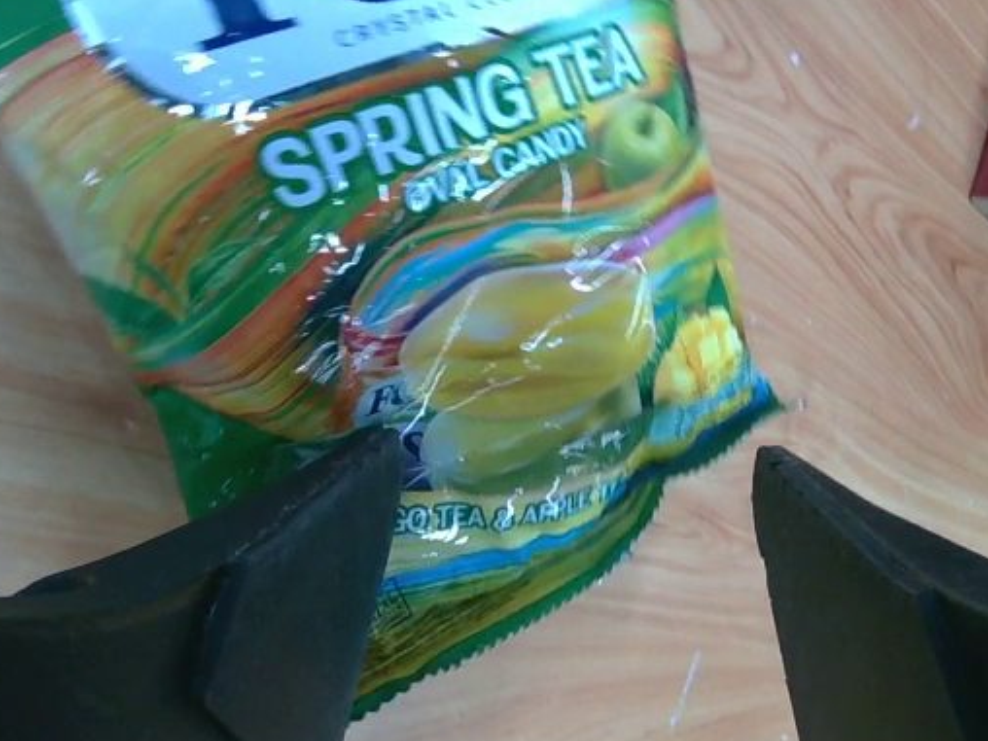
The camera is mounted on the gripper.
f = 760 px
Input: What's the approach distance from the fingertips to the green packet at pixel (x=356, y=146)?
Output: 0.017 m along the approach axis.
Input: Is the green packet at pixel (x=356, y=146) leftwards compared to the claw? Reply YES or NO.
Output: YES
